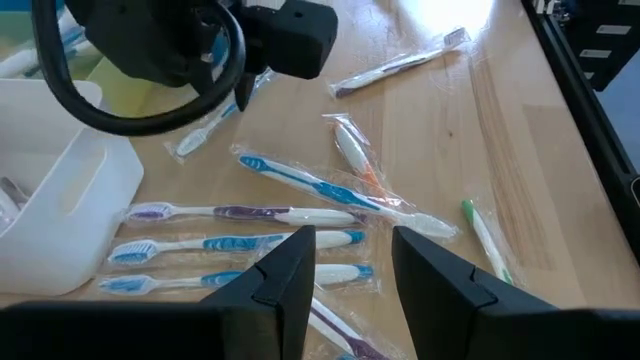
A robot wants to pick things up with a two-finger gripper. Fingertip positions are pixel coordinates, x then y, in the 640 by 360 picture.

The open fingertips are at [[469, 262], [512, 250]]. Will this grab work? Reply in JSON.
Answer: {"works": true}

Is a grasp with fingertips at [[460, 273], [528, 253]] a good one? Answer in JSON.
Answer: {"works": true}

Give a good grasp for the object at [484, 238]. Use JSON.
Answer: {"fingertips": [[464, 239], [497, 233]]}

